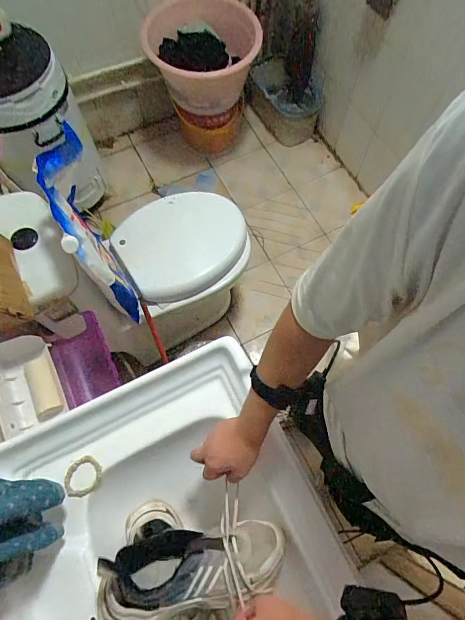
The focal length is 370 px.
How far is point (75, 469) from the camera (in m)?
0.606
